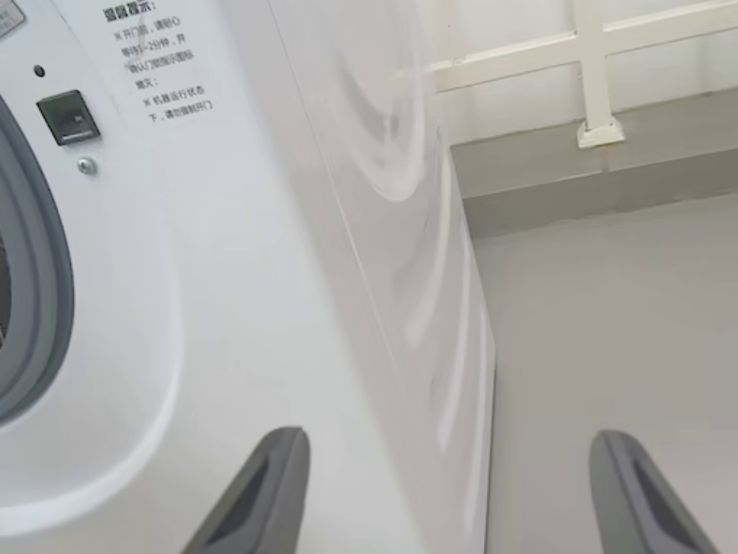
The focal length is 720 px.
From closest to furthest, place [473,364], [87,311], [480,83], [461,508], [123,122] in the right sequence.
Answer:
[123,122]
[87,311]
[461,508]
[473,364]
[480,83]

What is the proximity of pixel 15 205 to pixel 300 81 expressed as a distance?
0.157 m

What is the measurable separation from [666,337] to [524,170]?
18.28 inches

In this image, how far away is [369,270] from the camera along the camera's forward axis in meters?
0.409

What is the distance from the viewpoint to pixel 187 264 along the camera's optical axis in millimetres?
357

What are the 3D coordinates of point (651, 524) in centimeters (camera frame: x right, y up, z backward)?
(3.4, -3.0, -8.1)

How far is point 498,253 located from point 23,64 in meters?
0.870

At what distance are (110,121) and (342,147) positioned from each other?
118 mm

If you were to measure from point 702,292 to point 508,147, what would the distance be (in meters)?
0.516

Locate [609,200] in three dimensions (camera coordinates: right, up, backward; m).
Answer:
(0.376, 0.120, -1.126)

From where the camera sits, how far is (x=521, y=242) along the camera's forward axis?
114.3cm

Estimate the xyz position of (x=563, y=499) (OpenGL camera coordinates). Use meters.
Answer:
(0.186, -0.214, -0.656)

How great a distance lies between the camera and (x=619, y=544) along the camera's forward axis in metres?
0.086

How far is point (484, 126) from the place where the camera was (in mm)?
1337

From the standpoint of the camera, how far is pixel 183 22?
30.3cm

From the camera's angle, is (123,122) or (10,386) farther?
(10,386)

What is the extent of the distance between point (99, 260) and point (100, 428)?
12.3 centimetres

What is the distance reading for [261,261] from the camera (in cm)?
34.8

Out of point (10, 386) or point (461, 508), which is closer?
point (10, 386)

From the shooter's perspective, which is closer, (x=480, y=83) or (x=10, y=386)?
(x=10, y=386)

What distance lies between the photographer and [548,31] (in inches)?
47.84

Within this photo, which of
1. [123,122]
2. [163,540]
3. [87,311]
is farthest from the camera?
[163,540]

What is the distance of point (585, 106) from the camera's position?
121.1 centimetres
